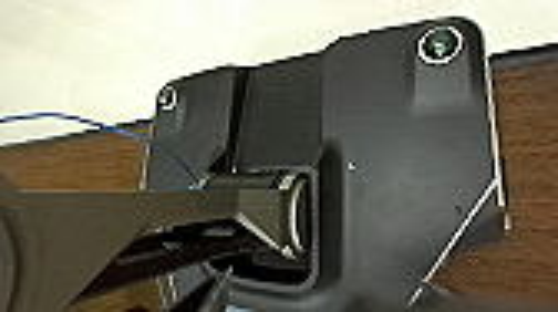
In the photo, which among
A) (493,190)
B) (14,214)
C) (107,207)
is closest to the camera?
(14,214)

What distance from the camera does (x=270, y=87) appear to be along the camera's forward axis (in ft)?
1.99

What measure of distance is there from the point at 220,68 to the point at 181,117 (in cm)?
13.8

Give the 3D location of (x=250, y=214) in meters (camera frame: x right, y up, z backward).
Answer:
(-0.033, -0.069, -0.354)

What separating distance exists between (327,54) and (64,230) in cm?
44.8

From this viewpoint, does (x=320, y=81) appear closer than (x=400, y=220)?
No

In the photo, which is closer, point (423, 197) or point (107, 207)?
point (107, 207)

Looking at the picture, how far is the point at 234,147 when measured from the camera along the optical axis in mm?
586

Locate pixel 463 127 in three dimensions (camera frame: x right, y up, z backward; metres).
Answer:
(0.247, 0.038, -0.401)

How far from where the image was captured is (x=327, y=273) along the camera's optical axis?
1.451 feet

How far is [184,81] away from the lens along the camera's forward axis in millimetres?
664

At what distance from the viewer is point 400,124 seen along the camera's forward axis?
1.438ft

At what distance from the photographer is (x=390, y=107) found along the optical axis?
1.468 ft

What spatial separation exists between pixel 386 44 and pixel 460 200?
252 millimetres

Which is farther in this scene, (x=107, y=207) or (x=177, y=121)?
(x=177, y=121)

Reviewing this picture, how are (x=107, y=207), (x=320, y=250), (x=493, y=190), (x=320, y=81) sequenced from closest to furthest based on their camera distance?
(x=107, y=207)
(x=493, y=190)
(x=320, y=250)
(x=320, y=81)

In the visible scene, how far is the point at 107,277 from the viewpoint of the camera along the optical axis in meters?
0.20

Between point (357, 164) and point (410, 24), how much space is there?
0.23m

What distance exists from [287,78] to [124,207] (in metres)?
0.45

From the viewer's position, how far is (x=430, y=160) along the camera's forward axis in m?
0.41

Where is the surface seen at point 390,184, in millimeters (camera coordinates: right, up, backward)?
(161, -41, -433)

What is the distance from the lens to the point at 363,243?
432 millimetres

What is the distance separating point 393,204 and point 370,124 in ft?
0.40
